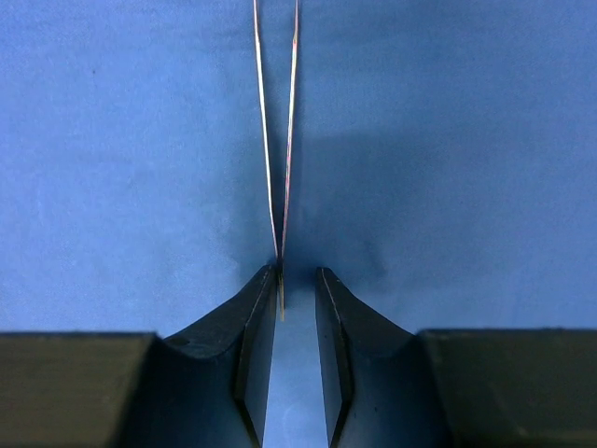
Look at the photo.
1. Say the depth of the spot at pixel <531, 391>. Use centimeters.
Maybe 3.0 cm.
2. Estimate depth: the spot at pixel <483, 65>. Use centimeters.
Looks like 11.0 cm.
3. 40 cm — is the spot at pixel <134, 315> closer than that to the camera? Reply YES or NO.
YES
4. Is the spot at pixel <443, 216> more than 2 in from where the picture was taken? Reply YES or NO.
YES
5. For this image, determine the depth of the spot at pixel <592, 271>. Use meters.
Around 0.145 m.
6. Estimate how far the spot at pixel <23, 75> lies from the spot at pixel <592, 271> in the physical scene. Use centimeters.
Around 21.5 cm, point to point.
